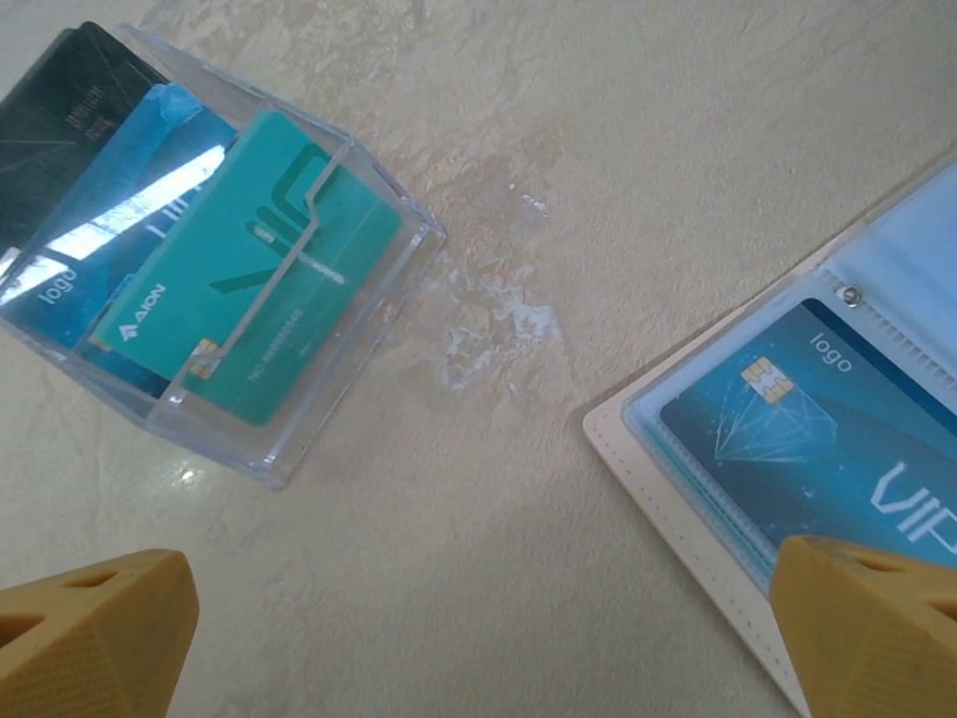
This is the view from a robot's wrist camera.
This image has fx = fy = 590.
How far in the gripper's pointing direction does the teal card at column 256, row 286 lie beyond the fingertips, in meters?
0.10 m

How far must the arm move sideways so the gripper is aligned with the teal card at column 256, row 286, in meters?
Left by 0.07 m

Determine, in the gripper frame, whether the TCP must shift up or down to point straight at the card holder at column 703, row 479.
Down

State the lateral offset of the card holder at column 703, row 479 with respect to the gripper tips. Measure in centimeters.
Right by 6 cm

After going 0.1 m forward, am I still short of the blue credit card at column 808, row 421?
No

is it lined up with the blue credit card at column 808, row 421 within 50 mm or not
No

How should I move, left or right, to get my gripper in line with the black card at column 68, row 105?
Left

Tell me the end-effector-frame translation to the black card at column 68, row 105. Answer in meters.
Left by 0.13 m, up by 0.06 m and forward by 0.13 m

